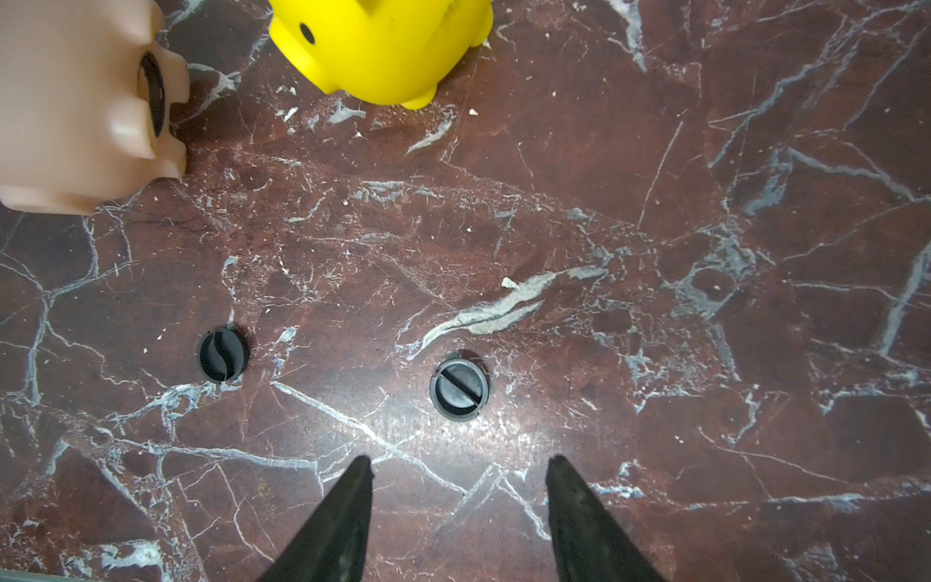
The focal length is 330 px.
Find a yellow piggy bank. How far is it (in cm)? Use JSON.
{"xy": [379, 49], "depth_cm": 14.0}
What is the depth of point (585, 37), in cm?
19.3
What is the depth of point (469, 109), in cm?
20.3
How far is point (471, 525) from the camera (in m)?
0.202
